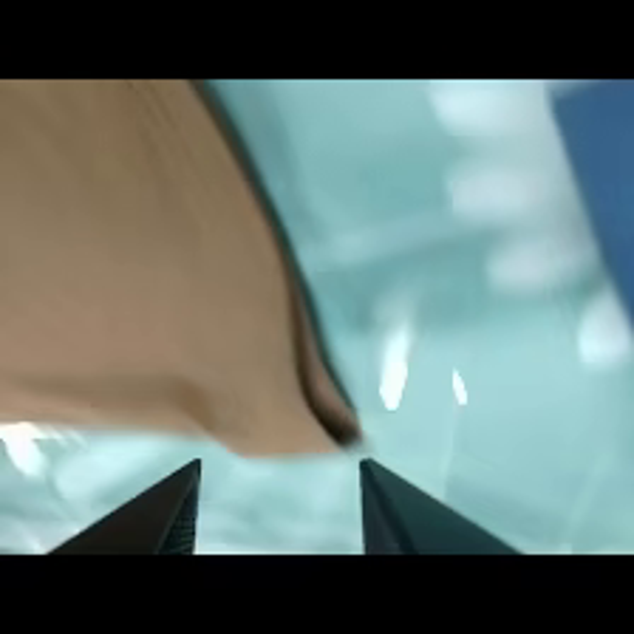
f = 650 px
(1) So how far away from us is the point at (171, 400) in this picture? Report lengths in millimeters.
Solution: About 293 millimeters.
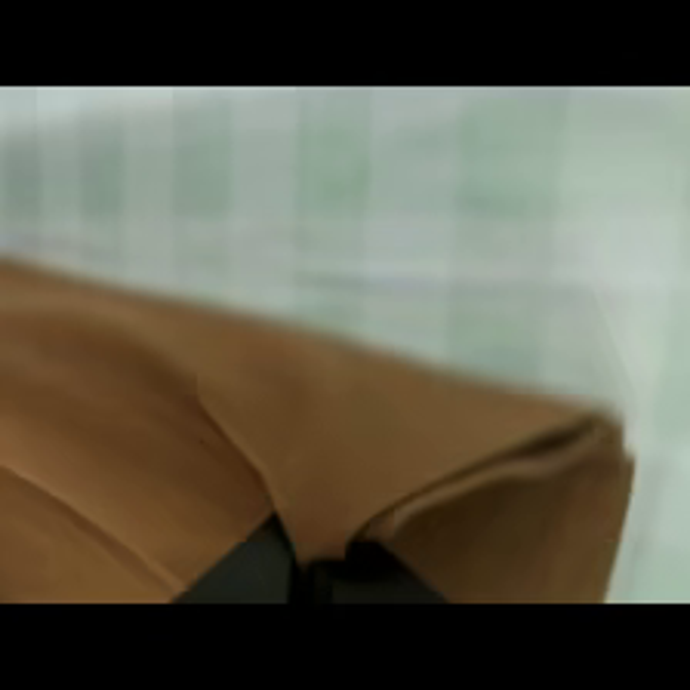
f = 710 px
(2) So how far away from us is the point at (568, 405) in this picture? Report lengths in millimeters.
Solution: About 259 millimeters.
